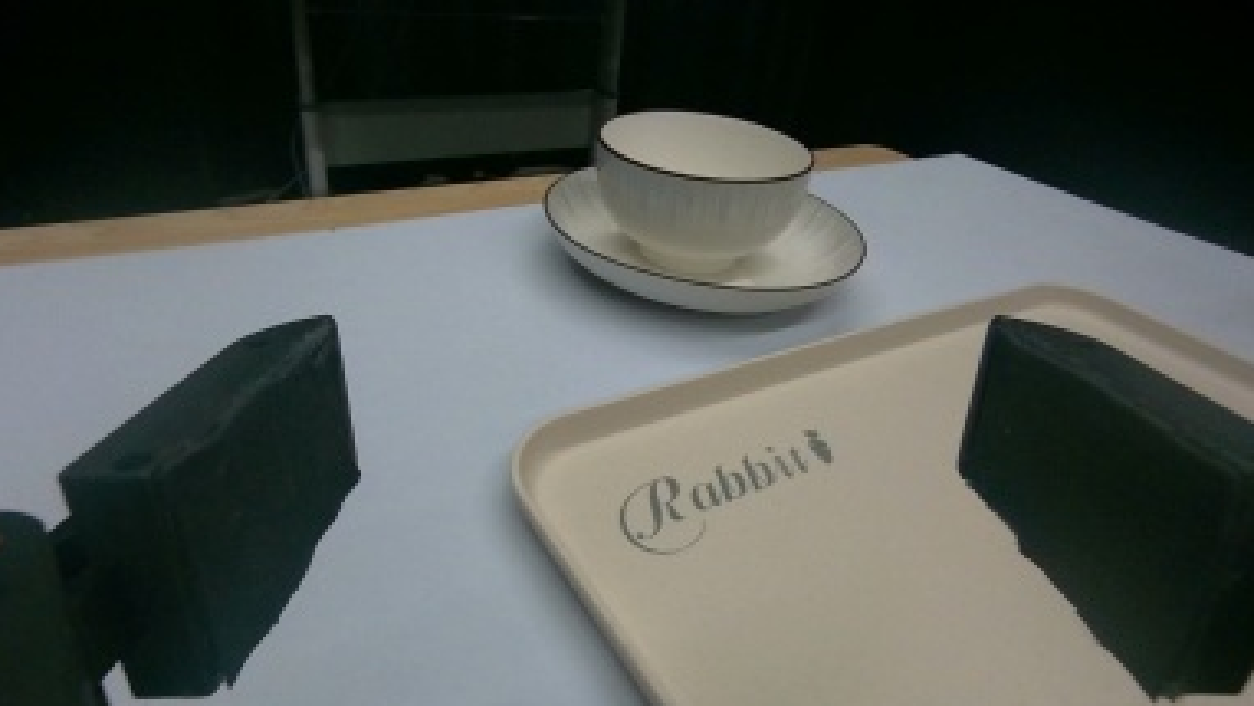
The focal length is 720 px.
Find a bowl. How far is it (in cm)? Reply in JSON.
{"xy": [710, 149], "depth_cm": 42.3}
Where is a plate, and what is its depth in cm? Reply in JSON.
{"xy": [812, 257], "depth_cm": 42.3}
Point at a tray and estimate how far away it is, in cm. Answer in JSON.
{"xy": [845, 635], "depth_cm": 21.3}
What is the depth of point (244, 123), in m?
1.488
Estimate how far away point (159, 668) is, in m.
0.064
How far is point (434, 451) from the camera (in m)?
0.264
